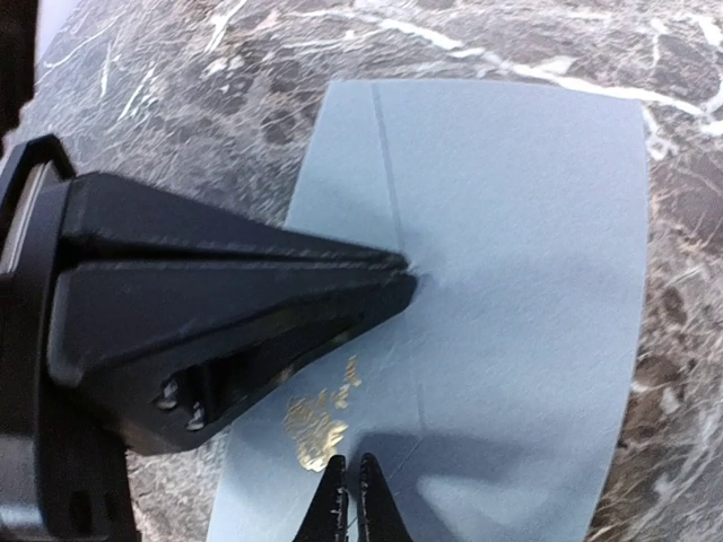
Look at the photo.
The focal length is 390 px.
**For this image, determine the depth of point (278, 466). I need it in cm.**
10.4

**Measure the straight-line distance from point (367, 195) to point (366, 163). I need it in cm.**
1.2

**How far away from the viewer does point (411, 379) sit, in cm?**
9.7

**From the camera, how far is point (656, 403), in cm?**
7.3

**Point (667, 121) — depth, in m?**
0.086

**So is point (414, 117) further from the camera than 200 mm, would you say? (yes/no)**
No.

